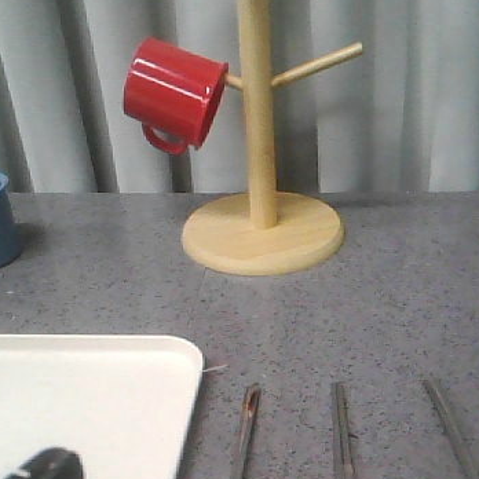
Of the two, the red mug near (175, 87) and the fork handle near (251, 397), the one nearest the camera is the fork handle.
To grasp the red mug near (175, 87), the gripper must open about 2.9 inches.
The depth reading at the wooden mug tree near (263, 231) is 24.3 inches.
